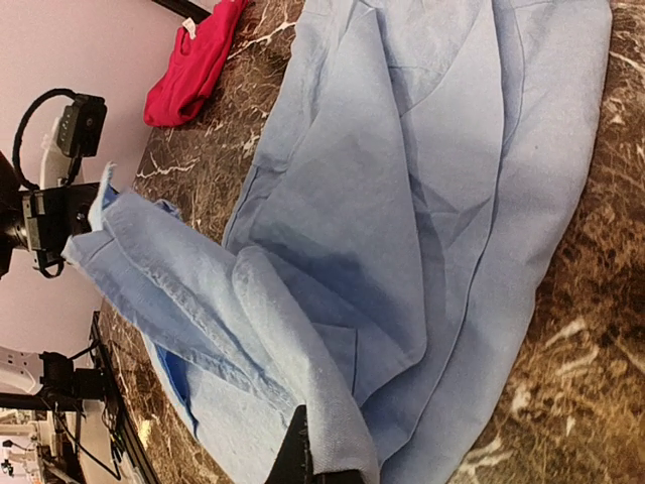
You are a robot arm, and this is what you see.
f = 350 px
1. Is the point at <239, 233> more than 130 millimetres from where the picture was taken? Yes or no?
Yes.
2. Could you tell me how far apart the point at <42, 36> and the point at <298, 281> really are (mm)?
696 millimetres.
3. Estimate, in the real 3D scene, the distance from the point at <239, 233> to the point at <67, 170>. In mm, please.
169 millimetres.
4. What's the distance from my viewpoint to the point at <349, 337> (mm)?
198 millimetres.
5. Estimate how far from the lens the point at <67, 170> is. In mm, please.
245 millimetres.
